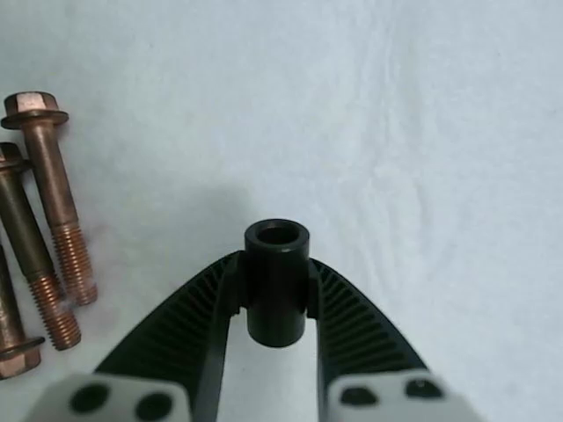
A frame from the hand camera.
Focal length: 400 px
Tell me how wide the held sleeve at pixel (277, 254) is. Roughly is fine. Around 2 centimetres, I'd say.
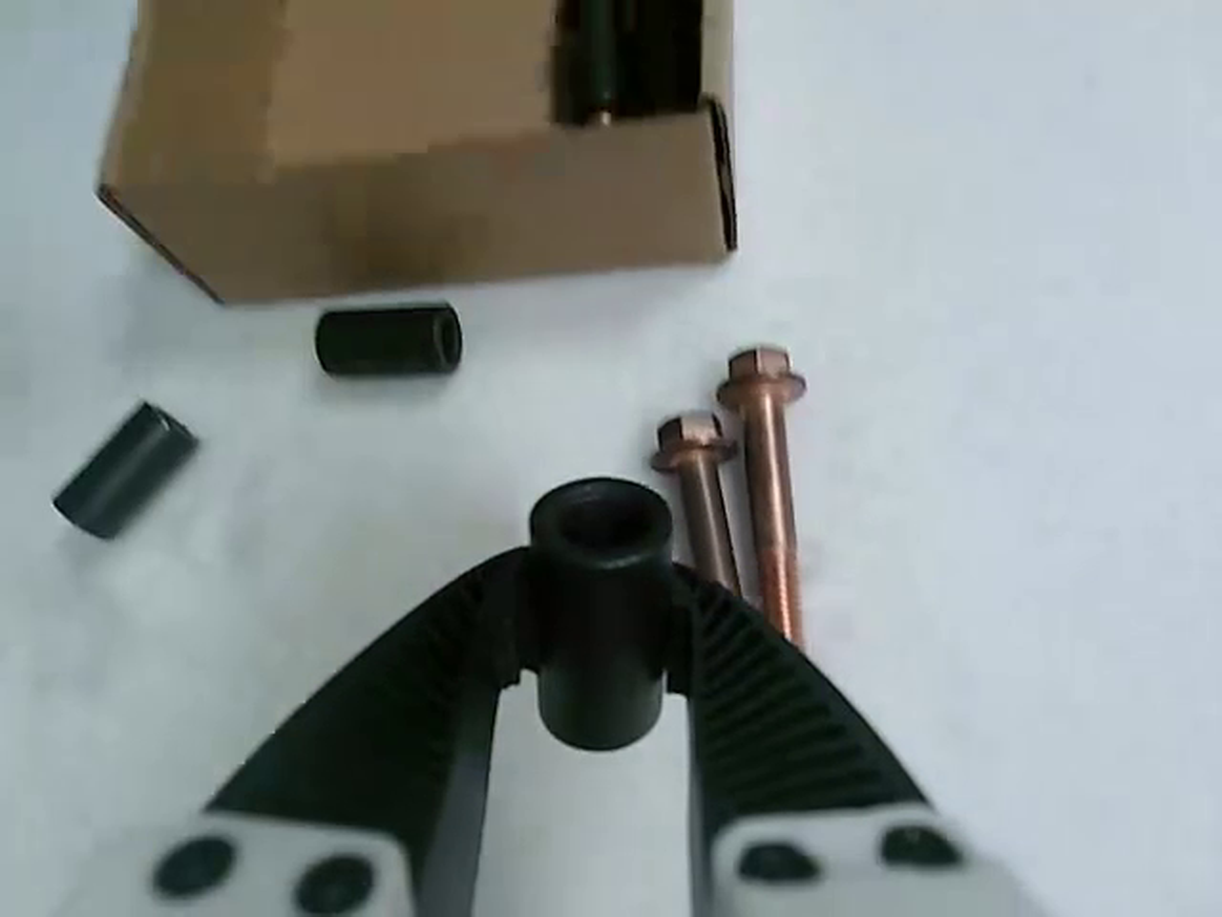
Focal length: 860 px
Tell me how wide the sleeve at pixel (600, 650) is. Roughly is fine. Around 2 centimetres, I'd say.
